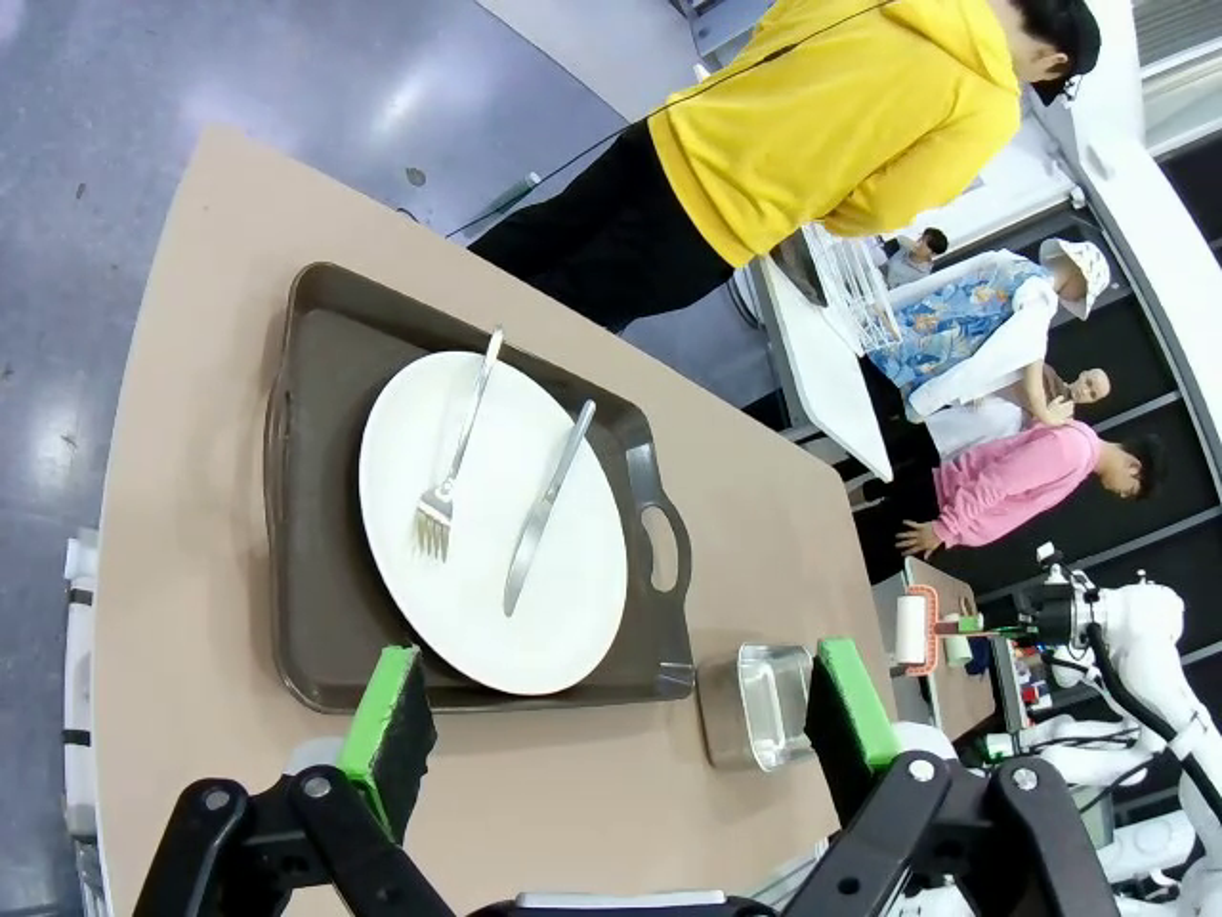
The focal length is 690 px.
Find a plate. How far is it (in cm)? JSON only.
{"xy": [487, 554], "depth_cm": 47.9}
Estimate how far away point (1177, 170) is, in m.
3.482
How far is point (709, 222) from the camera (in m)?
1.069
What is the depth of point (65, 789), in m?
0.734
